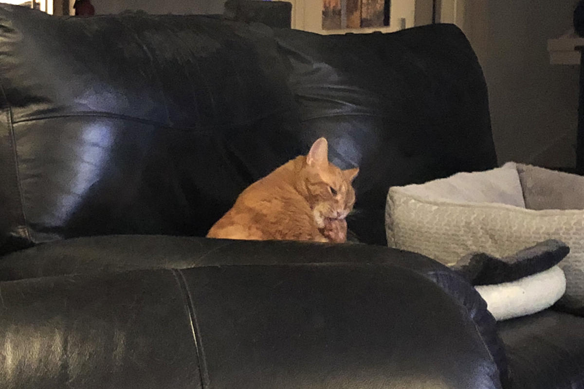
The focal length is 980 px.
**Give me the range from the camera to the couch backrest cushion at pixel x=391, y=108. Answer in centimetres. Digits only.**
197.2

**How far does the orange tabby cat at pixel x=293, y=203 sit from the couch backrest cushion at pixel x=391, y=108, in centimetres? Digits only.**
47.2

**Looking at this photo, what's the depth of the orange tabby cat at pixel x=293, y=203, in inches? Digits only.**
62.4

